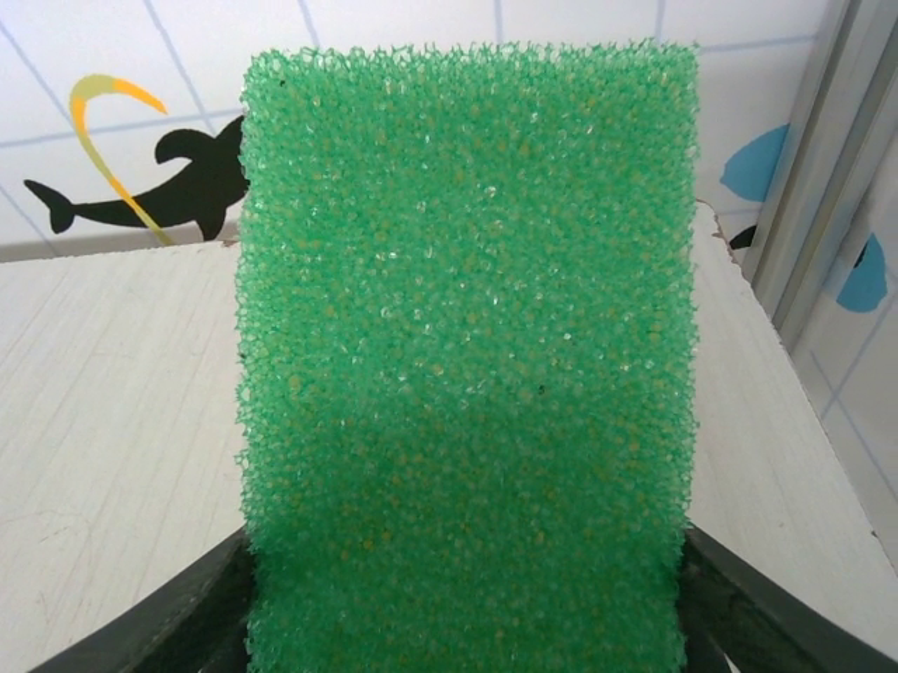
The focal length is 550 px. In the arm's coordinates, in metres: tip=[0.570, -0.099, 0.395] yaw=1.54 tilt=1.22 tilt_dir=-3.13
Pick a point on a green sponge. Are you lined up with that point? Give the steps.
Green sponge: at (466, 272)
Where the gripper would land if it went straight down: (466, 537)
Error right in the image ~ 0.005 m
Error up in the image ~ 0.020 m
Image right, in the arm's axes = (cos(yaw), sin(yaw)) = (cos(1.54), sin(1.54)) = (0.031, 1.000)
Image up, in the arm's axes = (-sin(yaw), cos(yaw)) = (-1.000, 0.031)
Move = error right * image right + error up * image up = 0.005 * (0.031, 1.000) + 0.020 * (-1.000, 0.031) = (-0.020, 0.006) m
New position = tip + move = (0.570, -0.099) + (-0.020, 0.006) = (0.550, -0.093) m
Length of the move = sqrt((-0.020)**2 + 0.006**2) = 0.021 m
Lined up (within 0.02 m)? 0.021 >= 0.02, so no
